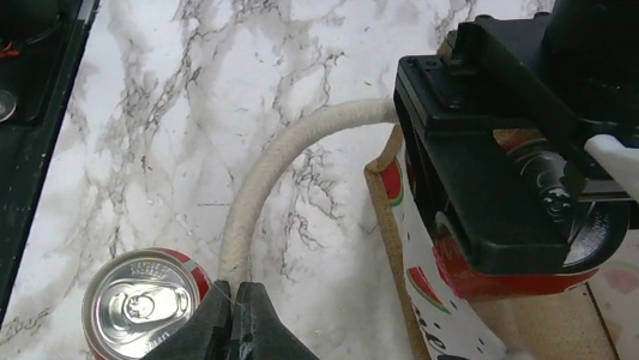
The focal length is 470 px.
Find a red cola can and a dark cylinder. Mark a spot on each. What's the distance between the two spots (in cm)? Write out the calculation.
Red cola can: pixel (149, 291), depth ≈ 21.4 cm
Dark cylinder: pixel (594, 29), depth ≈ 11.8 cm
Gap across the image ≈ 15.5 cm
Depth gap = 21.4 - 11.8 = 9.6 cm
Straight-line distance = sqrt(gap across the image^2 + depth gap^2) = sqrt(15.5^2 + 9.6^2) = 18.2 cm
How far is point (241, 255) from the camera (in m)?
0.15
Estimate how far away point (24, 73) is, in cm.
39.1
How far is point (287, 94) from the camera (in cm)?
38.1
